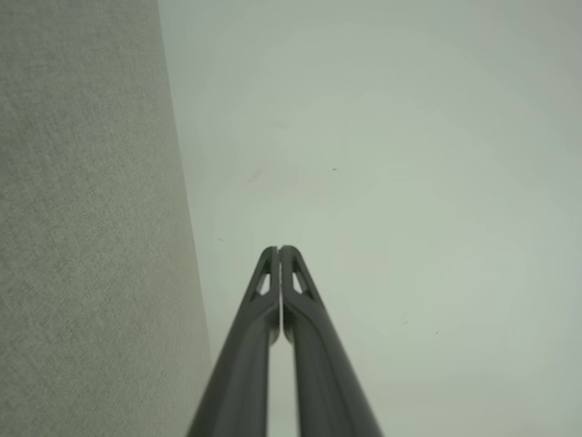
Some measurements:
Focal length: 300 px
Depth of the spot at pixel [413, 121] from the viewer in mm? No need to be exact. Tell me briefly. Roughly 554 mm.
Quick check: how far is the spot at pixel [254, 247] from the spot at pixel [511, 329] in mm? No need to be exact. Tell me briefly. Roughly 672 mm.
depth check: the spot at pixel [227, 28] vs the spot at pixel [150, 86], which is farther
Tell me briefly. The spot at pixel [227, 28] is farther.
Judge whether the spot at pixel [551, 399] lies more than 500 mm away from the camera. yes
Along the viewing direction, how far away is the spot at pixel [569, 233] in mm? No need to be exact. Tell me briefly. Its depth is about 639 mm.
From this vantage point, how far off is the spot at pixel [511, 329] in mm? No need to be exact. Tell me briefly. Estimated at 770 mm.
